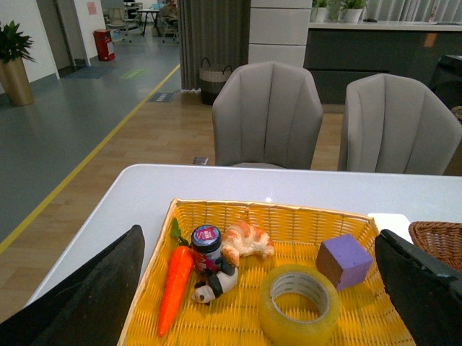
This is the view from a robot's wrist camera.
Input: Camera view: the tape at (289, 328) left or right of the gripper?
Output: Should be right.
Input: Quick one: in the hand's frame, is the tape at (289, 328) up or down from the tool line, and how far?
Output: The gripper should go 0.274 metres down.
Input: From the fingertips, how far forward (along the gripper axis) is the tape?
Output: That'd be 0.137 metres.
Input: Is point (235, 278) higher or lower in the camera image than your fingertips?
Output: In the camera image, point (235, 278) appears lower than the fingertips.
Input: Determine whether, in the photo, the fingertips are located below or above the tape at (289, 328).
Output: In the photo, the fingertips are above the tape at (289, 328).
